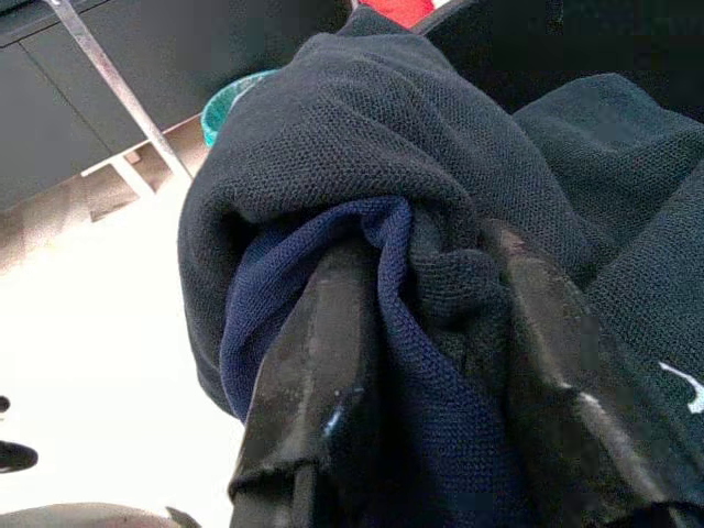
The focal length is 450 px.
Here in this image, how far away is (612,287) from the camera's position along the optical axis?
0.293ft

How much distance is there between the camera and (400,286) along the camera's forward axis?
7.0 centimetres

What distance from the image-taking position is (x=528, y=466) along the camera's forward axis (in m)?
0.063

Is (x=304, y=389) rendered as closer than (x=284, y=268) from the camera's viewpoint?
Yes

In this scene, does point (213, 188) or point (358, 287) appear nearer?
point (358, 287)

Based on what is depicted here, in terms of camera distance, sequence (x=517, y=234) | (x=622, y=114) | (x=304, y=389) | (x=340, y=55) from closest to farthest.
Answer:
(x=304, y=389) → (x=517, y=234) → (x=340, y=55) → (x=622, y=114)

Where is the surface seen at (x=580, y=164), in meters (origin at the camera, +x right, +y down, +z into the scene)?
(0.072, -0.029, 0.140)

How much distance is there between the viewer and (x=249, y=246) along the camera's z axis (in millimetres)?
97

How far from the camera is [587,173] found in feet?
0.449

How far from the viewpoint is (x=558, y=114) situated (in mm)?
170

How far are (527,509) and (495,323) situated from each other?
0.026 metres

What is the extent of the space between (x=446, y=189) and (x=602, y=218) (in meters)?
0.072

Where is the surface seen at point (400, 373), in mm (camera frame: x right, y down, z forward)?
(7, 17, 67)

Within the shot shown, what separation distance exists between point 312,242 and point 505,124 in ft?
0.241

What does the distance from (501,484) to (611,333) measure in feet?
0.086

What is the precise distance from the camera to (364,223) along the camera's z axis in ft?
0.261

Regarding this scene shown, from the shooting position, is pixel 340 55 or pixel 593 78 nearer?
pixel 340 55

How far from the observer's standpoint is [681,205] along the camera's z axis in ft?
0.326

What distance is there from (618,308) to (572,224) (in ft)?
0.106

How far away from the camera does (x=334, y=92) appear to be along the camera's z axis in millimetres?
95

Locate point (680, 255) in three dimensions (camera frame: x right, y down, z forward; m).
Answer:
(0.067, 0.000, 0.090)

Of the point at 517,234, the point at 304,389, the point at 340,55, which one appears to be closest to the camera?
the point at 304,389
